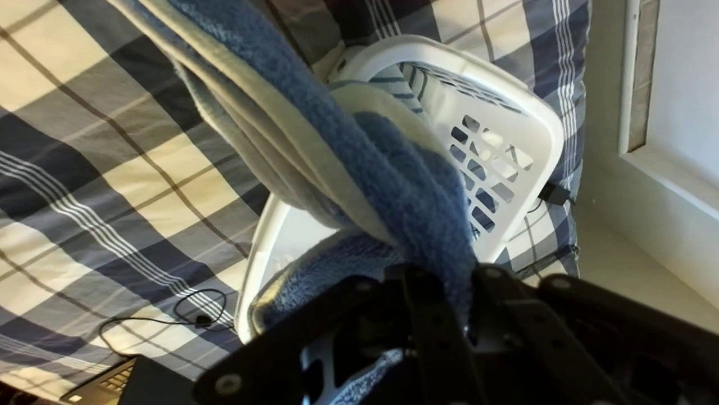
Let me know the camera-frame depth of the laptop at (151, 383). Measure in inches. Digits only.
40
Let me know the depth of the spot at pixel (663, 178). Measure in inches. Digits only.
58
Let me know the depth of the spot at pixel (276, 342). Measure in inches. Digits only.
4
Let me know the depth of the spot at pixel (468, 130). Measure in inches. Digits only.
32
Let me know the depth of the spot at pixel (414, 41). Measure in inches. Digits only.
19
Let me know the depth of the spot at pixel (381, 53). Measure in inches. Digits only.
19
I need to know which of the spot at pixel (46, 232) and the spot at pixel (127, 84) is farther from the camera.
spot at pixel (46, 232)
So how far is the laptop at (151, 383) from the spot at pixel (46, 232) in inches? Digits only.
19
